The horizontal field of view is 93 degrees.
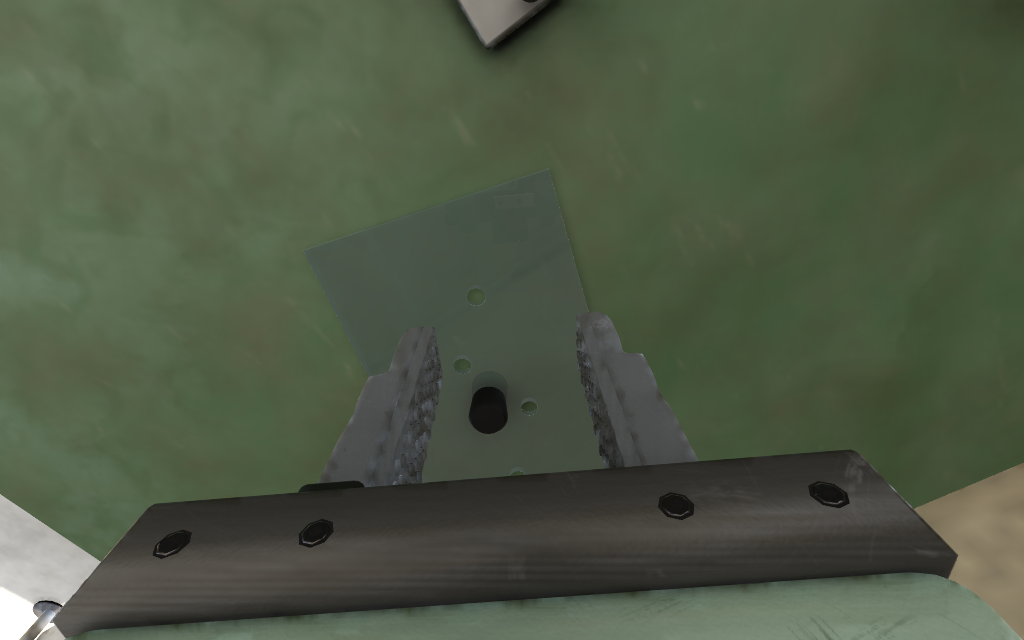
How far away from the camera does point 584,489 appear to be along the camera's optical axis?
2.83 inches

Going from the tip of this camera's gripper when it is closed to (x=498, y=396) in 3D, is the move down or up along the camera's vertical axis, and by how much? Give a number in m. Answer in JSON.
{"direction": "down", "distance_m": 0.035}

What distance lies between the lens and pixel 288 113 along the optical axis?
226 millimetres

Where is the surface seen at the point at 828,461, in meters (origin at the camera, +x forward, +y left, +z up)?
(0.072, -0.047, -0.021)

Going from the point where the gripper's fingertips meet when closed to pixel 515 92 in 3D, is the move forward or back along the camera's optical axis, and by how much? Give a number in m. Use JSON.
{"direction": "forward", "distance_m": 0.059}

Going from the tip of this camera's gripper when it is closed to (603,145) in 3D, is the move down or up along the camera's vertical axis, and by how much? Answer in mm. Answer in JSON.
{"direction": "up", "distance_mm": 92}

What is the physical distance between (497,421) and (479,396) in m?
0.02

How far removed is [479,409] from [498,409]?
10 mm

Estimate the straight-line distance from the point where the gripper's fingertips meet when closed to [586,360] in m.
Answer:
0.04

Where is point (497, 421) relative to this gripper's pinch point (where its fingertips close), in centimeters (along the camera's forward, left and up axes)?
(10.8, 0.7, -4.8)

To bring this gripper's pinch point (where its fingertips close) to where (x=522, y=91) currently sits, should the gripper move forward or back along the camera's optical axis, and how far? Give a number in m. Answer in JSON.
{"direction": "forward", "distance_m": 0.059}

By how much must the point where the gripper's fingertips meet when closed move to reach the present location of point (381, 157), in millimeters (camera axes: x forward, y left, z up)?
(70, 61, 86)

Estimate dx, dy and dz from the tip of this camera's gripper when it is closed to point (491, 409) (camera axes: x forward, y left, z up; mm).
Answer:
(104, 10, -40)

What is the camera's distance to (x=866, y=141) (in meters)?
0.23

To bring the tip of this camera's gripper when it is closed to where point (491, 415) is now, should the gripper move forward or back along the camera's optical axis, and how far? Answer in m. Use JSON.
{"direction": "forward", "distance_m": 0.106}

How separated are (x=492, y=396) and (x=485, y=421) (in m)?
0.01

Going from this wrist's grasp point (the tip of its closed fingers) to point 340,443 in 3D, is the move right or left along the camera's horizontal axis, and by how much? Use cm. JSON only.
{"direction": "left", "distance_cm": 3.6}

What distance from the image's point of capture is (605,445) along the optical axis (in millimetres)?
112

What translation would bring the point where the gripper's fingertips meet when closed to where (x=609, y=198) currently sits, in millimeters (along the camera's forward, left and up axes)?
(80, -50, 69)

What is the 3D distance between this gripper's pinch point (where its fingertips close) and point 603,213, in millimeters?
114
